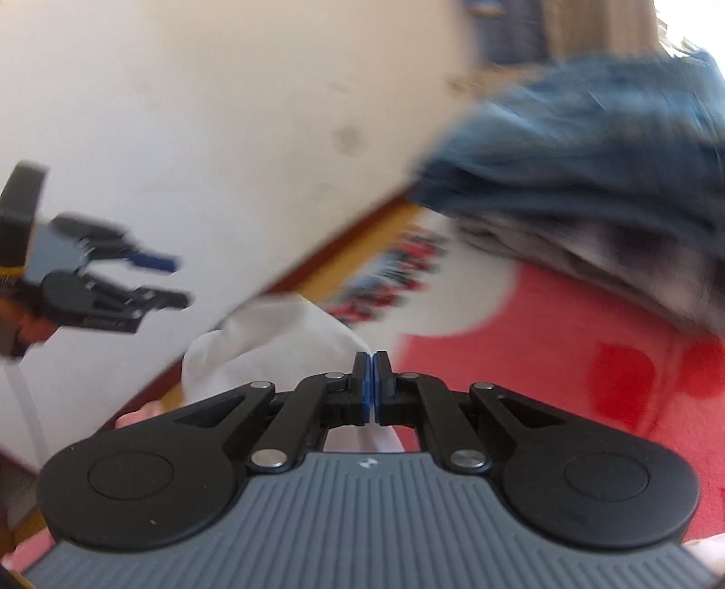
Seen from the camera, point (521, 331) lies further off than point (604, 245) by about 0.030 metres.
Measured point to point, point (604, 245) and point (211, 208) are 0.857 metres apart.
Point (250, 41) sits 0.663 metres from the camera.
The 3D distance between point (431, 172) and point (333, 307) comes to 0.133 metres.
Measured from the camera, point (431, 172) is 0.220 metres away.
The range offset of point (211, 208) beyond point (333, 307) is 0.528 metres.
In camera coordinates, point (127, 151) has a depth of 0.604 metres.
